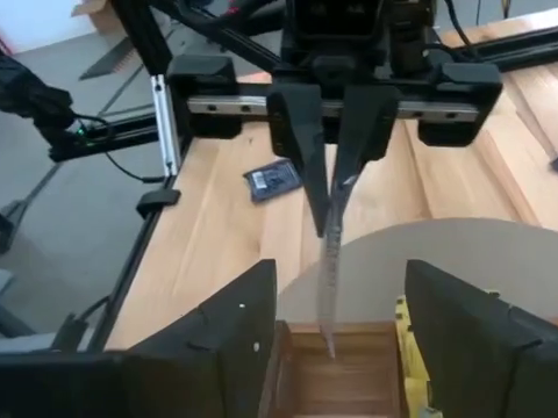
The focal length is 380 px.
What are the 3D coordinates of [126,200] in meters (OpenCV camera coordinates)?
(-0.819, -0.046, 2.105)

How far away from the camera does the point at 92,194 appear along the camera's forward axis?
225.1 cm

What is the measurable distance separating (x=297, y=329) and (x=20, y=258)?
2.171 m

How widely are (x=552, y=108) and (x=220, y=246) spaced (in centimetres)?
43.8

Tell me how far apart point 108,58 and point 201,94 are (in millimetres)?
4414

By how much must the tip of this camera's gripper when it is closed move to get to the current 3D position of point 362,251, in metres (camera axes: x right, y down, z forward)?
(0.064, 0.023, 0.263)

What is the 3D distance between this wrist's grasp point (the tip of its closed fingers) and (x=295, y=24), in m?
0.156

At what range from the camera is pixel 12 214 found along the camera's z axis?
2327mm

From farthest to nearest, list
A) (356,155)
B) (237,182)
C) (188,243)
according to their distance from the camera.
(237,182), (188,243), (356,155)

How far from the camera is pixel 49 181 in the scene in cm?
253.5

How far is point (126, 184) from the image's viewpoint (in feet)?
7.312

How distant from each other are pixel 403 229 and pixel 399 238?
0.013m

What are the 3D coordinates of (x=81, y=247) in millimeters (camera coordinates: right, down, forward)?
(-953, 190, 1907)

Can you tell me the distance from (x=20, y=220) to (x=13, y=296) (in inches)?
25.62

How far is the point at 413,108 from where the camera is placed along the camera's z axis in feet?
0.699

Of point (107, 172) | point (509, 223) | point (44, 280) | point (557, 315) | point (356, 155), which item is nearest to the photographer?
point (356, 155)

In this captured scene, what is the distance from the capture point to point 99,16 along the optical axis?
4.659m

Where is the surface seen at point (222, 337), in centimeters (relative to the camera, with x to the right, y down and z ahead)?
(-0.9, 2.1, 6.2)

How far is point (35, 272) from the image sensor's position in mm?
1882

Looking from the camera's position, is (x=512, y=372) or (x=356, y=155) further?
(x=356, y=155)

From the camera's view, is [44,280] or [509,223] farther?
[44,280]

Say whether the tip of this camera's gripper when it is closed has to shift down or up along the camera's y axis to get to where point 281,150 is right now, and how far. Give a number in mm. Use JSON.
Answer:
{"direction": "up", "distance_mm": 55}

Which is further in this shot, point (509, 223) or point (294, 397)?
point (509, 223)

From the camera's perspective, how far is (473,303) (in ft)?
0.241

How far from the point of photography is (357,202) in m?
0.423

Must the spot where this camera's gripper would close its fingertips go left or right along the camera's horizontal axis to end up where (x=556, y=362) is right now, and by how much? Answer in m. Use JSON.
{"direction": "right", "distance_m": 0.020}

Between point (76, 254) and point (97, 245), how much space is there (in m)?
0.106
